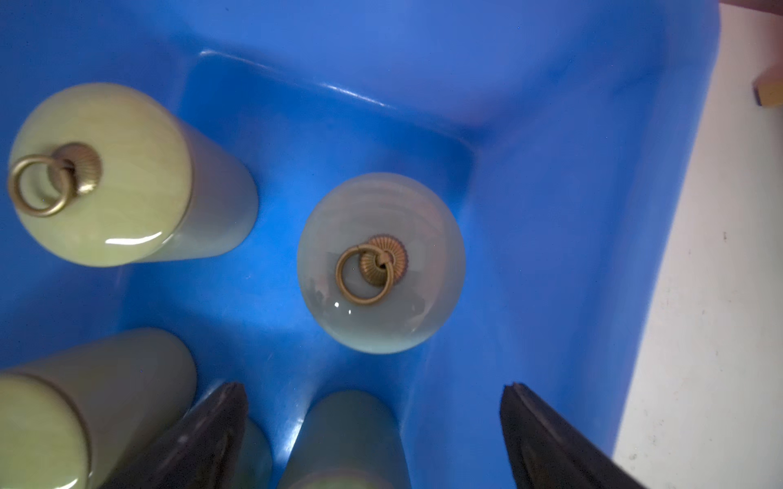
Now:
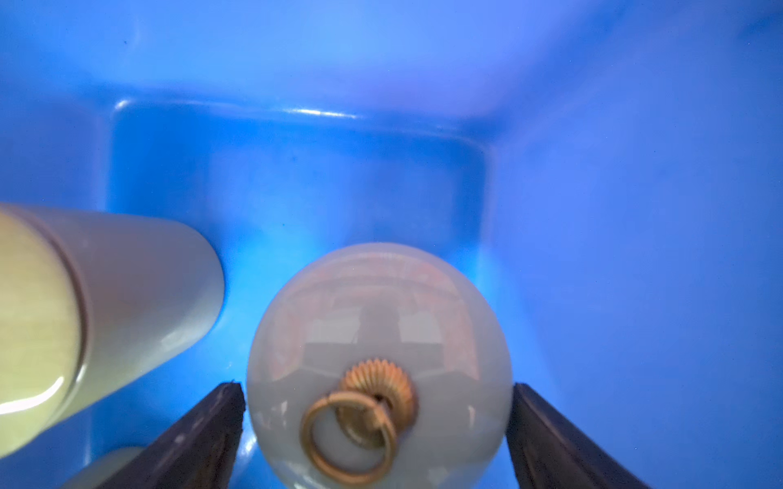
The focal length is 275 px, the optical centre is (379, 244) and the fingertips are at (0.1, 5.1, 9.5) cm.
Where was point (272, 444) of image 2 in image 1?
[311, 283]
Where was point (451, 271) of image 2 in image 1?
[439, 200]
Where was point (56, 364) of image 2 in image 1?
[166, 219]
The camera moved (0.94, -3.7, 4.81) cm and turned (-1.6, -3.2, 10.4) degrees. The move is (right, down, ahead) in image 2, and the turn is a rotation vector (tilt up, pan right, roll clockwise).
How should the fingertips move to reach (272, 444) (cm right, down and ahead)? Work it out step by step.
In image 1: (311, 283)
Lens distortion: small
With the camera's turn undone = (311, 283) rotated by (1.6, 3.2, -10.4) degrees = (335, 285)
Parallax in y = 285 − 444 = -159 px
Pixels from centre = 285 − 244 = 41 px
Depth = (focal length × move down − pixels from centre × move ahead) / parallax = (275 × (-3.7) − 41 × 4.81) / (-159) = (-1017.5 − 197.21) / (-159) = -1214.71 / (-159) = 7.6 cm
Right of the camera ≈ -3.0 cm
Down from the camera ≈ 5.2 cm
Offset = (right, down, depth) − fingertips = (-3.0, 5.2, 7.6) − (0.1, 5.1, 9.5) = (-3.1, 0.1, -1.9) cm
Would closing now pinch that exact spot? maybe
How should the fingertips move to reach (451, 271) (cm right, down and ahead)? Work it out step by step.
In image 1: (439, 200)
Lens distortion: small
With the camera's turn undone = (439, 200) rotated by (1.6, 3.2, -10.4) degrees = (446, 180)
Parallax in y = 180 − 271 = -91 px
Pixels from centre = 180 − 244 = -64 px
Depth = (focal length × move down − pixels from centre × move ahead) / parallax = (275 × (-3.7) − (-64) × 4.81) / (-91) = (-1017.5 − (-307.84)) / (-91) = -709.66 / (-91) = 7.8 cm
Right of the camera = (x − centre x) × depth / focal length = (451 − 379) × 7.8 / 275 = 2.0 cm
Down from the camera = (y − centre y) × depth / focal length = (271 − 244) × 7.8 / 275 = 0.8 cm
Offset = (right, down, depth) − fingertips = (2.0, 0.8, 7.8) − (0.1, 5.1, 9.5) = (1.9, -4.3, -1.7) cm
Would closing now pinch that exact spot? no
